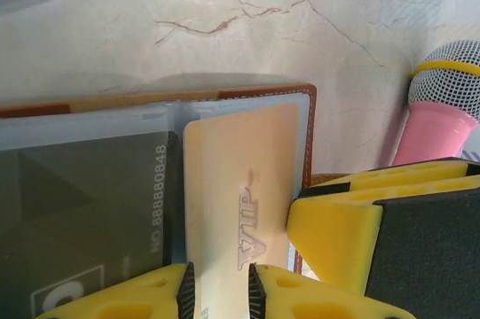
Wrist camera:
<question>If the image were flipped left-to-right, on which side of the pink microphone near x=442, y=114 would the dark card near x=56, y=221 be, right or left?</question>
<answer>Right</answer>
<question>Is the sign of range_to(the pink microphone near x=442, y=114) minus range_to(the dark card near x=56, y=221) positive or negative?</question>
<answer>Positive</answer>
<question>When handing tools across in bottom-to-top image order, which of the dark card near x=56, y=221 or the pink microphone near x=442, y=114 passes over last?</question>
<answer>The pink microphone</answer>
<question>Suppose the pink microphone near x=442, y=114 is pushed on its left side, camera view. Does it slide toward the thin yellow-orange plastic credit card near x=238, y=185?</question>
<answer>No</answer>
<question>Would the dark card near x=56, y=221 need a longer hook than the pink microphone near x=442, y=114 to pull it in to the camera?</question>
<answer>No</answer>
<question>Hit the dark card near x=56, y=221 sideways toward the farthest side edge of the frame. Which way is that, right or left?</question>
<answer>Right</answer>
